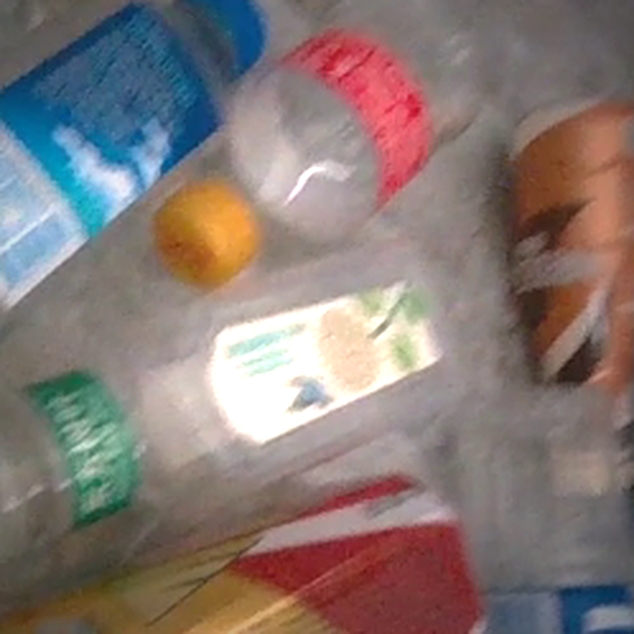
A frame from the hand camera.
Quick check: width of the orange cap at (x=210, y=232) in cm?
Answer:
3.0 cm
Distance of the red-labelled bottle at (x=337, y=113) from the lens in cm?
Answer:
30.7 cm
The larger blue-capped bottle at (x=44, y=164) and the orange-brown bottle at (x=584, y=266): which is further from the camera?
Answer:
The orange-brown bottle
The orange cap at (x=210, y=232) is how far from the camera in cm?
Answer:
28.6 cm
